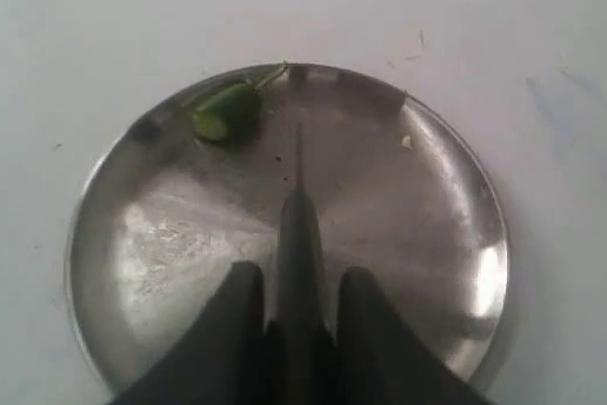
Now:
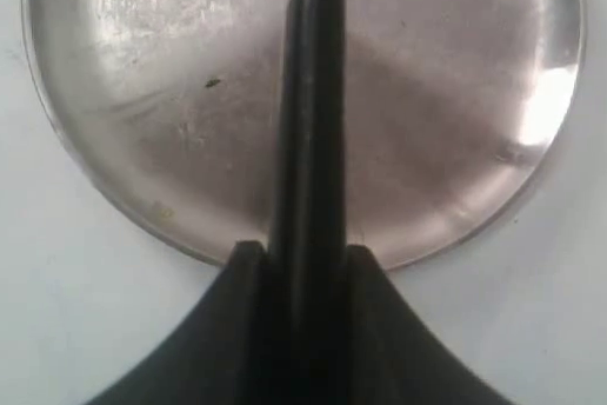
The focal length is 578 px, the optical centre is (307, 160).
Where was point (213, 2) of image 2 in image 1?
[213, 239]
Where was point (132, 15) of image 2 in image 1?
[149, 255]
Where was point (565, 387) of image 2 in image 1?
out of view
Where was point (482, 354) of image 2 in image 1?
out of view
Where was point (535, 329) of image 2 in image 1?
out of view
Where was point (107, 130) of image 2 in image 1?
[125, 348]
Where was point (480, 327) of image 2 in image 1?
out of view
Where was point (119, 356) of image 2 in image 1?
out of view
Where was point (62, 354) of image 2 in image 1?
out of view
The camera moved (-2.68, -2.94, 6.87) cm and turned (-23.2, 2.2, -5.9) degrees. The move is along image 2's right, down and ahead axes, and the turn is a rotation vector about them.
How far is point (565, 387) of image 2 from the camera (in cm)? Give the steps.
Match in image 1: out of view, so can't triangulate
Estimated depth ~ 27.9 cm
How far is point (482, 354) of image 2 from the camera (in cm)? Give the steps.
Match in image 1: out of view, so can't triangulate
Estimated depth ~ 28.0 cm
